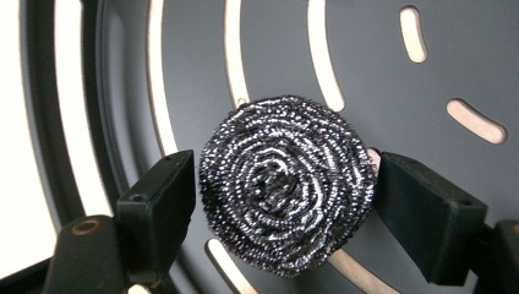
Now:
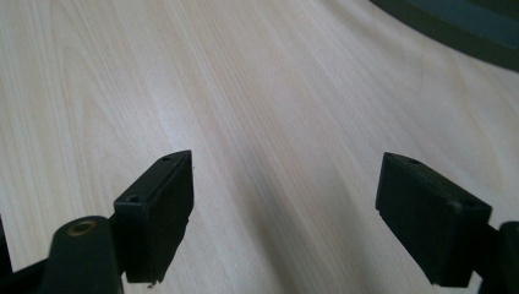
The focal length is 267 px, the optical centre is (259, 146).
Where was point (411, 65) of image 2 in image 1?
out of view
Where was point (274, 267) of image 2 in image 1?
out of view
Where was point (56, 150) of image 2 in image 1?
out of view
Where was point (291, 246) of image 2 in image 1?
out of view
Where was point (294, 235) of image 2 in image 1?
out of view
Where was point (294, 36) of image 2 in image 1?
out of view
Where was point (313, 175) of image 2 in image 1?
out of view
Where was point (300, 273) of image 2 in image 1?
out of view
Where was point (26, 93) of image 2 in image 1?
out of view
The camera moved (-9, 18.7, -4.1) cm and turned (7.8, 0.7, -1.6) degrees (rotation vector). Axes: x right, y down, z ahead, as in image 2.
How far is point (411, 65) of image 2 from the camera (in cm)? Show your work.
Match in image 1: out of view, so can't triangulate
Depth ≈ 13.8 cm
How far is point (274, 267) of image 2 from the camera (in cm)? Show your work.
Match in image 1: out of view, so can't triangulate
Depth ≈ 12.8 cm
